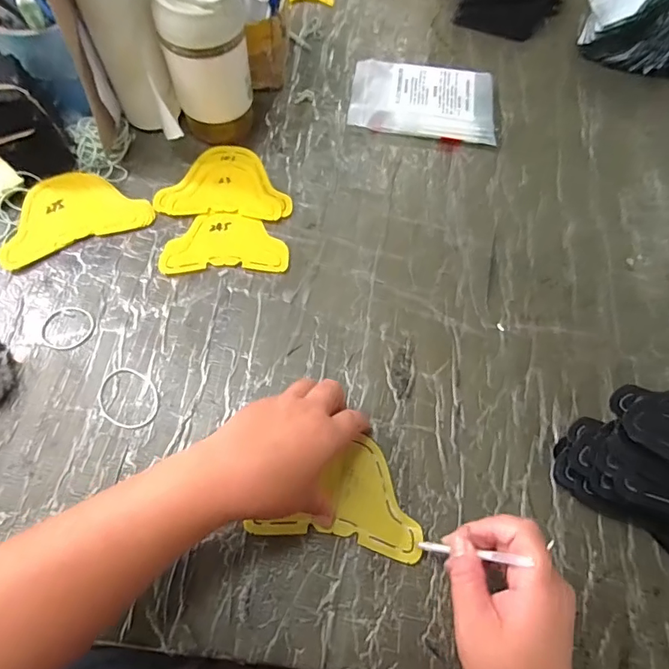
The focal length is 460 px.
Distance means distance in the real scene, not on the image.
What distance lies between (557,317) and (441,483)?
0.209 meters

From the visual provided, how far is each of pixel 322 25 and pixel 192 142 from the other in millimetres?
260

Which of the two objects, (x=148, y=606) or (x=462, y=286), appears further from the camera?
(x=462, y=286)

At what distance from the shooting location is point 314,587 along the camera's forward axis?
356 millimetres

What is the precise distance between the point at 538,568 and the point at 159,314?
1.226 feet

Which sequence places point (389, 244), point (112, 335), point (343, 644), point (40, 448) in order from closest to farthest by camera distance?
point (343, 644), point (40, 448), point (112, 335), point (389, 244)

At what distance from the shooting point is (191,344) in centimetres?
43.6

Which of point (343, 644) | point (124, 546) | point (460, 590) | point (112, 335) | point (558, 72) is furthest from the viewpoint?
point (558, 72)

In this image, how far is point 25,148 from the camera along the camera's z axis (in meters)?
0.466

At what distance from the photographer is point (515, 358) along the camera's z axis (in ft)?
1.454

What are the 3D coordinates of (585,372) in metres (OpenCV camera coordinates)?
(0.239, 0.036, 0.438)

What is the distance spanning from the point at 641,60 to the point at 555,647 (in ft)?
2.211

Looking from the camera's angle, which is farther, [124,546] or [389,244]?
[389,244]

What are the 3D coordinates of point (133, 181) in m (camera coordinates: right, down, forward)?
(-0.221, -0.168, 0.507)

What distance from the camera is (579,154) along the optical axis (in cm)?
54.8

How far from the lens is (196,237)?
0.483 m

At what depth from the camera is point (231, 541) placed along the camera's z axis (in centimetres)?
36.6

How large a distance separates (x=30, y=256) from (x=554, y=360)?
1.729 ft

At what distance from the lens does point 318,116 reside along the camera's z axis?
22.01 inches

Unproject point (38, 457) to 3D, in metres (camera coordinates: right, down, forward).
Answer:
(-0.249, 0.103, 0.386)

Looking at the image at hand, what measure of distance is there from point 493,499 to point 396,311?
19.1 centimetres

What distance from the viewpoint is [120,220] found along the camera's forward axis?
48.1 cm
